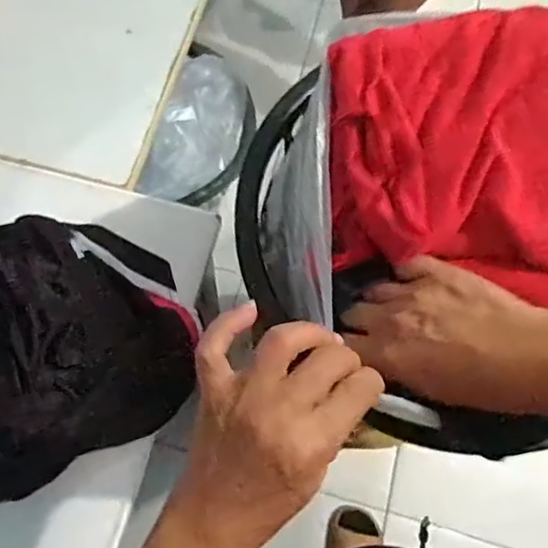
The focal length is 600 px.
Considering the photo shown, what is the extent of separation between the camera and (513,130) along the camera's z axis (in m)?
0.35

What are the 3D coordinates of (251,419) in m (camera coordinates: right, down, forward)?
(-0.012, 0.069, 0.285)

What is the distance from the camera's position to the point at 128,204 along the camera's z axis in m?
0.65

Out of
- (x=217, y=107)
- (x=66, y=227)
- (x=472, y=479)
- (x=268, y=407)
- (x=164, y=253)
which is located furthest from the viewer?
(x=472, y=479)

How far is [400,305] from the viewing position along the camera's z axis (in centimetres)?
36.2

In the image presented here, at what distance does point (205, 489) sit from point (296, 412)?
0.06 meters

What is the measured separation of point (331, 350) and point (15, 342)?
12.85 inches

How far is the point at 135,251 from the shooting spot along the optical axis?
61.8 cm

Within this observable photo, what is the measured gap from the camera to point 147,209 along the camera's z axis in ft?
2.15

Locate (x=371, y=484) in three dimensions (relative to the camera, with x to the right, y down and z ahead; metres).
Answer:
(0.193, 0.426, 1.251)

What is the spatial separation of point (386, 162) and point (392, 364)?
0.12m

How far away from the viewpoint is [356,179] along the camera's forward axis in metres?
0.36

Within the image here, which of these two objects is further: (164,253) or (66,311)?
(164,253)

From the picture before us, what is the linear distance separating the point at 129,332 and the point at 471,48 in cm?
37.3

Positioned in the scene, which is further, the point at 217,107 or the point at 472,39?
the point at 217,107

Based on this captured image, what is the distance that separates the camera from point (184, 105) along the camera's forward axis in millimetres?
1168

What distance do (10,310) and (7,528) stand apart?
200 mm

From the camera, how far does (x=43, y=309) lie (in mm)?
516

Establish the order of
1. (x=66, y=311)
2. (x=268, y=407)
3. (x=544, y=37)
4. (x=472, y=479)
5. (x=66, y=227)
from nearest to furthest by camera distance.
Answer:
(x=268, y=407) < (x=544, y=37) < (x=66, y=311) < (x=66, y=227) < (x=472, y=479)

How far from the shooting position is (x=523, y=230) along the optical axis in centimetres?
36.4

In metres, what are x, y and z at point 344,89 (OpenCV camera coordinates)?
(0.041, -0.110, 0.360)

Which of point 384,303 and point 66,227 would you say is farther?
point 66,227

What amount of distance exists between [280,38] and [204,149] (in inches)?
27.86
